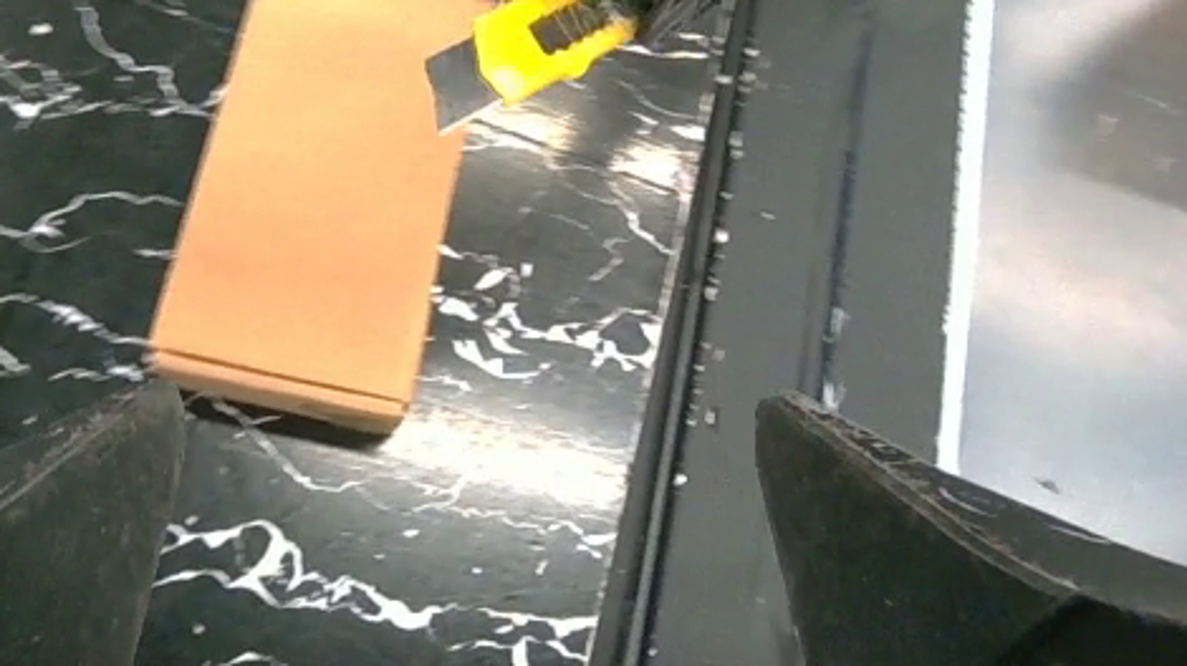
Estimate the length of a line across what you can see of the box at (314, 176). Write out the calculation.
Real size ~ 9.1 cm
Opposite edges: (205, 149), (448, 209)
Size in the image = sqrt((448 - 205)**2 + (209 - 149)**2) = 250 px
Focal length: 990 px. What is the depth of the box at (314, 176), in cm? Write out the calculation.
Depth = focal length * real size / size in the image = 990 * 9.1 / 250 = 36.0 cm
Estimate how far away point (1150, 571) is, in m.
0.08
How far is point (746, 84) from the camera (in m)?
0.48
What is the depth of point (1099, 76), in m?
0.53
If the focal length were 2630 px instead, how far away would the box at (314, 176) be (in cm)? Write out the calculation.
Depth = focal length * real size / size in the image = 2630 * 9.1 / 250 = 95.7 cm
